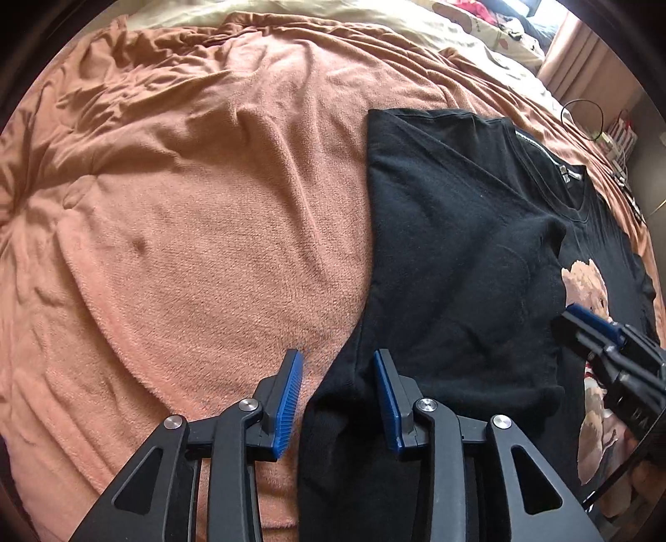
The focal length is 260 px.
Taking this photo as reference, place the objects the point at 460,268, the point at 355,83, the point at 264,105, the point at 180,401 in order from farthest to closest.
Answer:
1. the point at 355,83
2. the point at 264,105
3. the point at 460,268
4. the point at 180,401

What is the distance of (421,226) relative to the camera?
0.494 feet

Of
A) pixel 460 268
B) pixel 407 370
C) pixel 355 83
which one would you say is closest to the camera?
pixel 407 370

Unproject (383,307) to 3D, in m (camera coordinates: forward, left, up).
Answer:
(0.131, -0.025, -0.009)

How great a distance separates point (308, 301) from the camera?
0.134 metres

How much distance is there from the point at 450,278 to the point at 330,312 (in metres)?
0.072

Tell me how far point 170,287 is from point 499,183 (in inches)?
10.51

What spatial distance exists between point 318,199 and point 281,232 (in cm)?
3.5

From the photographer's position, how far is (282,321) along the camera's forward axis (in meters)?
0.127

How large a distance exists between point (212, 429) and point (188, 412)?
4.4 cm

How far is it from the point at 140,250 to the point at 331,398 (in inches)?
5.80

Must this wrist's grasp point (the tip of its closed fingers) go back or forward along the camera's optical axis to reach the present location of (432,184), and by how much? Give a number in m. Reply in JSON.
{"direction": "forward", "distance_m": 0.036}

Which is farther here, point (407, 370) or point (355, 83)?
point (355, 83)

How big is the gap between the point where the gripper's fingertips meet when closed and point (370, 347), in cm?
2.1

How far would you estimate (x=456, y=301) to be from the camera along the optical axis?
137mm

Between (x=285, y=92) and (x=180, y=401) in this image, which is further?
(x=285, y=92)

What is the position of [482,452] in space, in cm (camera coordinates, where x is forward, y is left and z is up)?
(6.0, -4.7, -5.2)

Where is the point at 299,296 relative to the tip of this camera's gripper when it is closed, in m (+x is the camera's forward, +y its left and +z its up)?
(0.004, 0.019, 0.031)

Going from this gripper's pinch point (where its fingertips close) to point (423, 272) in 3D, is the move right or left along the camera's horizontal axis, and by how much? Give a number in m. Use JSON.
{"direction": "right", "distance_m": 0.050}

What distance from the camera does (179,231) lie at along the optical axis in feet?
0.458

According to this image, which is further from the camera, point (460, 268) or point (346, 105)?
point (346, 105)

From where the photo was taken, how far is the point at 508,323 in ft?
0.445

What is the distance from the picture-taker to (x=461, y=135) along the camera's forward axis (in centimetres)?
18.9

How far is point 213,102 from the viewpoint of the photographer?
16.2cm

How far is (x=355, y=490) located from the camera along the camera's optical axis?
0.297 feet

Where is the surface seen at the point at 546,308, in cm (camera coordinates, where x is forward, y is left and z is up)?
(14.3, -15.6, -1.3)

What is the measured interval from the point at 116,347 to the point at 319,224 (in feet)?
0.460
